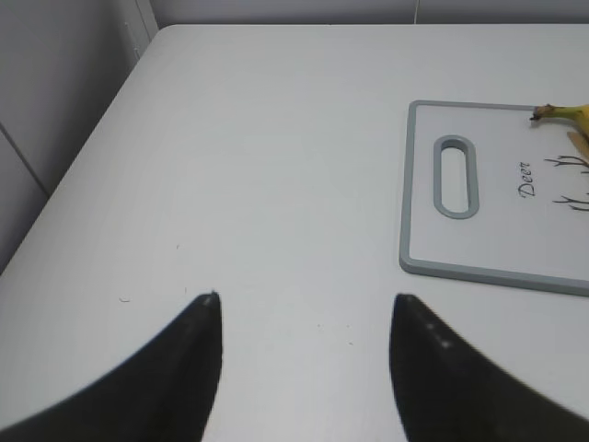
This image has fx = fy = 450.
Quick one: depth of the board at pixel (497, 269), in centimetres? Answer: 37.6 cm
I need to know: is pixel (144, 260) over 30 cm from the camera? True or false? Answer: true
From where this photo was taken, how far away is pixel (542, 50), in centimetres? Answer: 57.4 cm
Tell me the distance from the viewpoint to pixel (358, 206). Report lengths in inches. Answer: 17.2 in
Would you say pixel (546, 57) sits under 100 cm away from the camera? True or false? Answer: true
